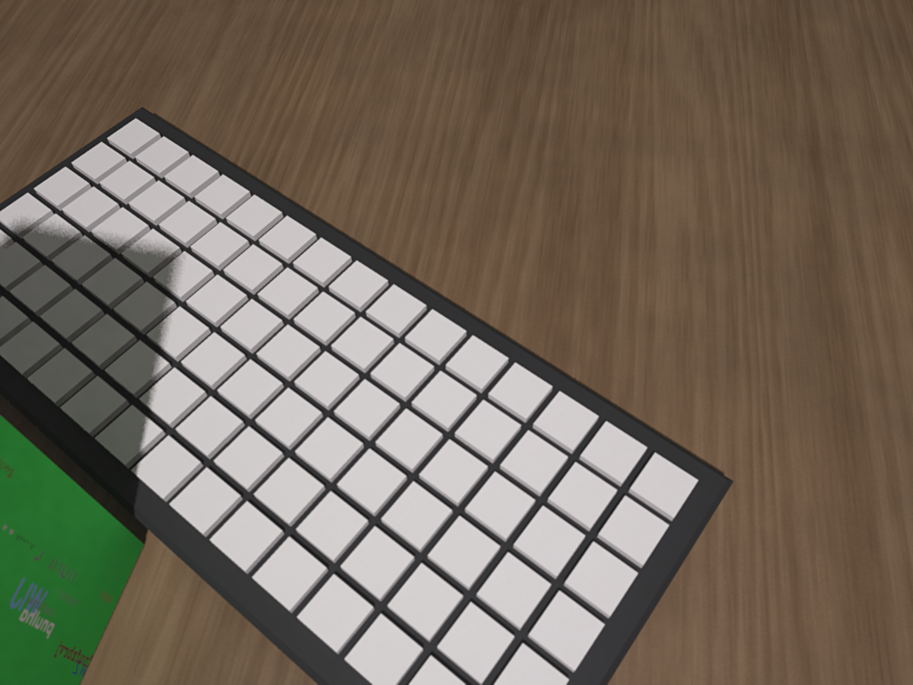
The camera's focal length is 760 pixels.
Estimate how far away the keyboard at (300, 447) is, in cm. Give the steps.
Physical size ≈ 13.1 cm
Edge pixels: (212, 588), (409, 276)
Apparent size = √((409 − 212)² + (588 − 276)²) = 369 px
Depth = focal length × physical size ÷ apparent size = 760 × 13.1 ÷ 369 = 27.0 cm
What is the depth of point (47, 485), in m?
0.198
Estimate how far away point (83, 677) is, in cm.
23.4
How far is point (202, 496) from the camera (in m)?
0.247
